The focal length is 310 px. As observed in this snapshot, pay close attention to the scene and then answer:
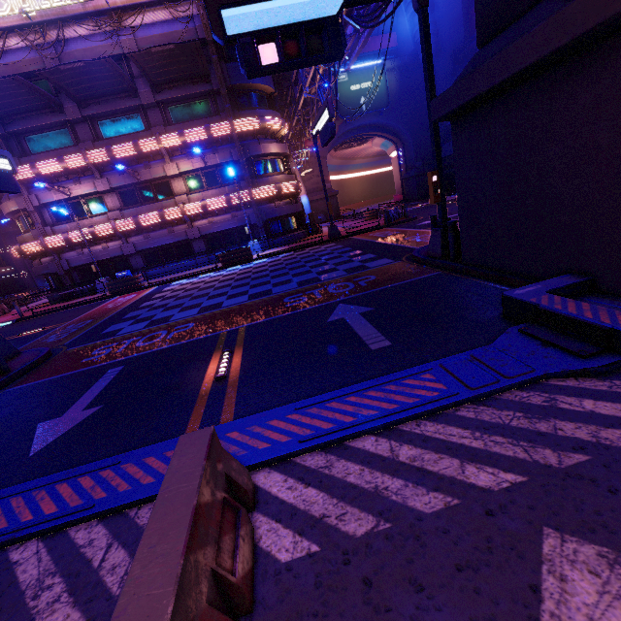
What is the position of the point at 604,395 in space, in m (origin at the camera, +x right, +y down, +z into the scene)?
(2.99, 0.86, 3.15)

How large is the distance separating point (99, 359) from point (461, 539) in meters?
9.07

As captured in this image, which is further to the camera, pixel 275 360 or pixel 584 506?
pixel 275 360

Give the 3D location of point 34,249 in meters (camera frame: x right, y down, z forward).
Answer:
(-19.91, -4.37, 22.39)

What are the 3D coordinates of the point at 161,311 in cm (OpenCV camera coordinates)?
(-595, 6, 1240)

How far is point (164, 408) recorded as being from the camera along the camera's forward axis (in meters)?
4.97

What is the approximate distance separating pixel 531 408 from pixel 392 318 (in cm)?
326

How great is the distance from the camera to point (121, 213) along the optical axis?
2322 centimetres

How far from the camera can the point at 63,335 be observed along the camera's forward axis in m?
12.6

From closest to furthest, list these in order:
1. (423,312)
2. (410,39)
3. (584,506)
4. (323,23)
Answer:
(584,506), (423,312), (323,23), (410,39)

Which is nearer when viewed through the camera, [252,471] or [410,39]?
[252,471]

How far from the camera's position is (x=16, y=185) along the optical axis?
12617mm

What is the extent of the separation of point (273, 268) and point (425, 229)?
8565 millimetres

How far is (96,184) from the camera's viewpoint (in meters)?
22.4

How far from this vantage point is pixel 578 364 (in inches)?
138

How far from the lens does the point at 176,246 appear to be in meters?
25.1

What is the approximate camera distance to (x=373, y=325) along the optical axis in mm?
6191

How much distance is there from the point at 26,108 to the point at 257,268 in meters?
18.9

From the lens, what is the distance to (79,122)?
70.9ft

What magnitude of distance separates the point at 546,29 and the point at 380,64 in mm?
47989

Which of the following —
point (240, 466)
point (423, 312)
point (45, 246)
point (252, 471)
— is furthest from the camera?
point (45, 246)

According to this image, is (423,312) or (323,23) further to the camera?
(323,23)

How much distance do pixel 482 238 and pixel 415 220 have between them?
635 inches
